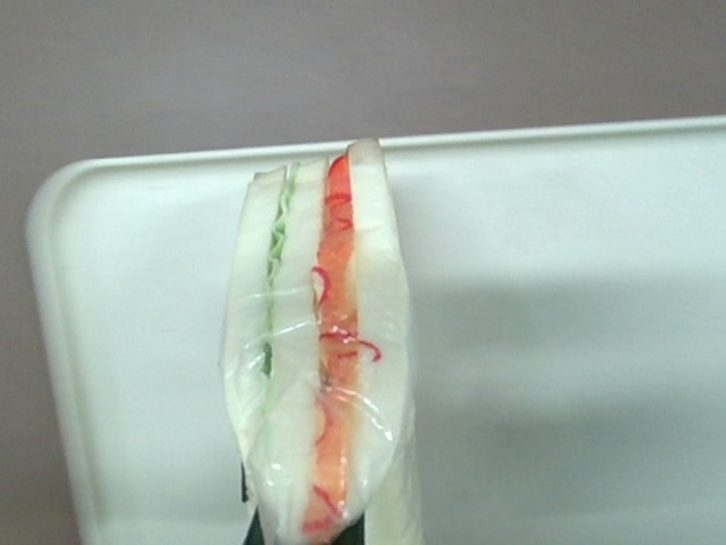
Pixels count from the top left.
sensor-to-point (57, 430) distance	29.7cm
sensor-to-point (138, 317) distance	28.6cm
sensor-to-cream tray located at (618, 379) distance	28.2cm
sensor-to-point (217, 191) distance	27.7cm
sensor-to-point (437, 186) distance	27.4cm
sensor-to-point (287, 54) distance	27.0cm
